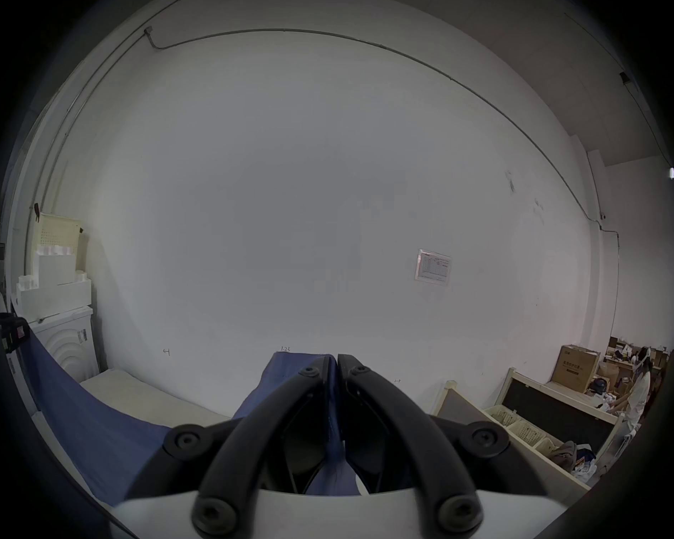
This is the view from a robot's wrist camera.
1. Is the separation between point (236, 184) and the camera under 40 centimetres? True or false?
false
2. Tell me the distance from the camera to point (329, 188). Report lengths in cm. Leave out the unit.
89.3
3. Looking at this photo, is point (306, 132) or point (462, 141) farther from where the picture was taken?
point (462, 141)
